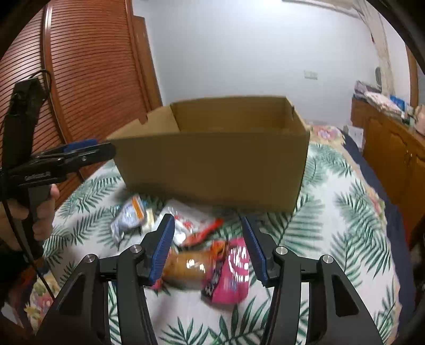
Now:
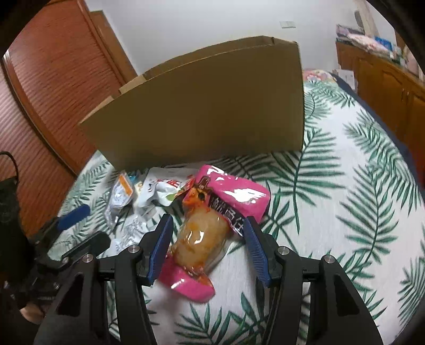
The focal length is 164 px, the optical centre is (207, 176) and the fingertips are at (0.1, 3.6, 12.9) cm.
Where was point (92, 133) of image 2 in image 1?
[115, 152]
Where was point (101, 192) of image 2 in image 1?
[108, 204]
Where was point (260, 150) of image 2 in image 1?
[258, 207]
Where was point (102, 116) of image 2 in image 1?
[130, 143]
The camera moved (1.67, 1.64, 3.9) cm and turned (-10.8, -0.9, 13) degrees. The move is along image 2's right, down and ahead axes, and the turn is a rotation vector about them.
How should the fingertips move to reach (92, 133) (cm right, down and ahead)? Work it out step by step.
Match in image 1: (115, 152)
Lens distortion: too large to triangulate
Estimated depth ~ 20.3 cm
Right of the camera ~ -18.1 cm
Down from the camera ~ -6.7 cm
From the fingertips = (right, down, depth) - fingertips = (-18.1, -6.7, 20.3) - (0.1, 3.6, 12.9) = (-18.2, -10.3, 7.4) cm
Would the fingertips close on that exact spot? no
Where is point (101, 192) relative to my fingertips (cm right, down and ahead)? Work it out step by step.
Match in image 1: (108, 204)
Lens distortion: too large to triangulate
Estimated depth ~ 26.3 cm
Right of the camera ~ -20.3 cm
Down from the camera ~ 3.0 cm
From the fingertips = (right, down, depth) - fingertips = (-20.3, 3.0, 26.3) - (0.1, 3.6, 12.9) = (-20.4, -0.6, 13.4) cm
Would the fingertips close on that exact spot? no
